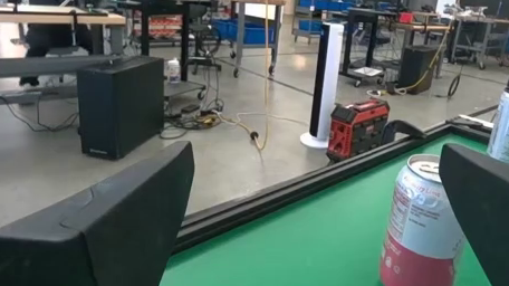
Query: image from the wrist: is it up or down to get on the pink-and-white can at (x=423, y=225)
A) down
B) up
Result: A) down
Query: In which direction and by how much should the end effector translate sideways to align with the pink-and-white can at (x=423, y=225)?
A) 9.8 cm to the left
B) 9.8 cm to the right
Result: B) 9.8 cm to the right
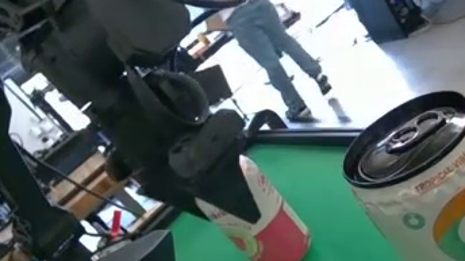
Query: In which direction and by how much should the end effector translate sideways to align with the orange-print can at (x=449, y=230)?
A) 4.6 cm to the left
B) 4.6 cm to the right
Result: B) 4.6 cm to the right
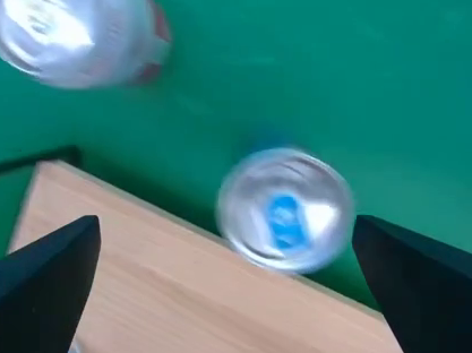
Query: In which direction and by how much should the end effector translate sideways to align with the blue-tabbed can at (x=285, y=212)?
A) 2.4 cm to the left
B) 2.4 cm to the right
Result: B) 2.4 cm to the right
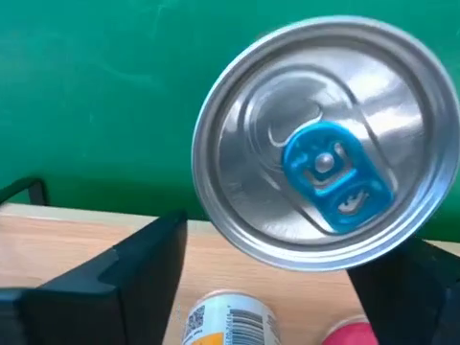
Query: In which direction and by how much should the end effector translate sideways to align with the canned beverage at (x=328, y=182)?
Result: 1.0 cm to the right.
